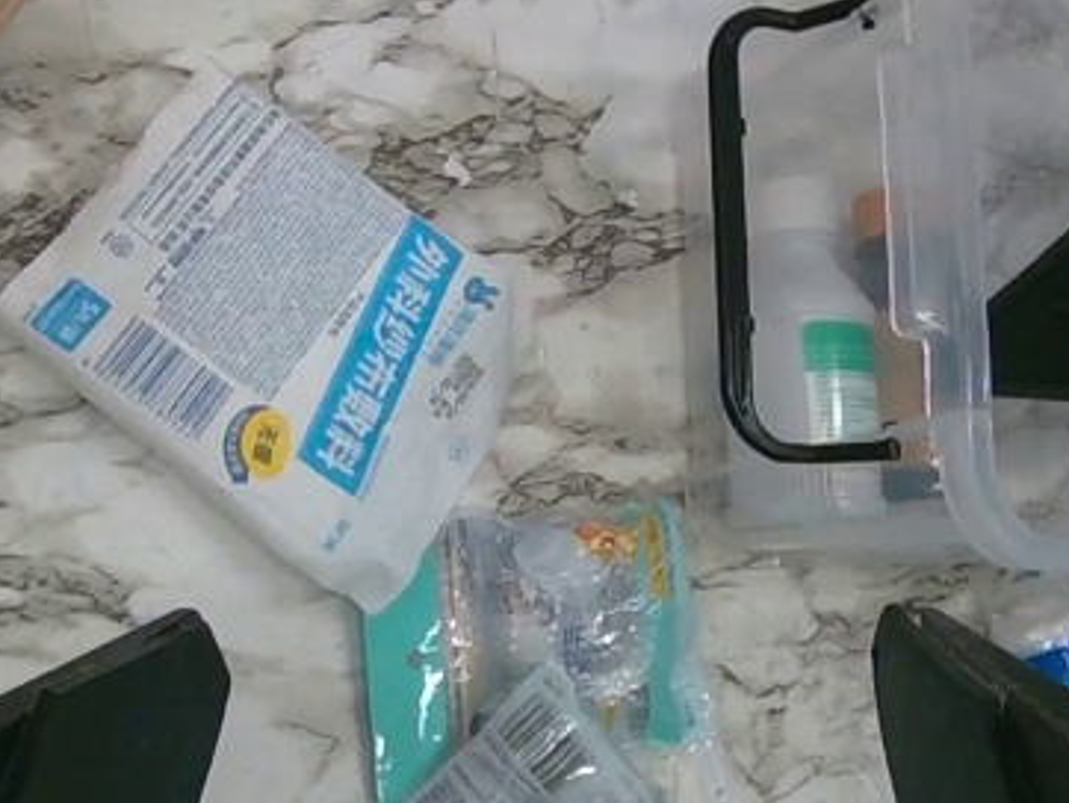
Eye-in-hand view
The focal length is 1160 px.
If this photo were flipped vertically, which side of the barcode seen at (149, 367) would the small white bottle seen at (816, 361) appear on, left or right?
Answer:
right
If you extend the line from the barcode through the small white bottle seen at (816, 361) beyond the small white bottle seen at (816, 361), does it keep heading right or left horizontally?
Answer:
right
